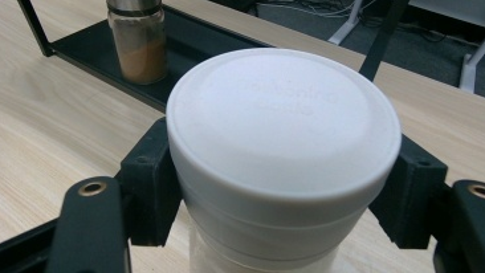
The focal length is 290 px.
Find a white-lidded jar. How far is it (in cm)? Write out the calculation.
Position in the image: (282, 154)
Opposite edges: (172, 160), (395, 160)
Size in pixels = 395 - 172 = 223 px
Physical size ≈ 5.2 cm
Distance from the camera = focal length × physical size / size in pixels = 290 × 5.2 / 223 = 6.8 cm
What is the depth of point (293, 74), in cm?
8.4
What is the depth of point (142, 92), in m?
0.37
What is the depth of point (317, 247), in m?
0.07
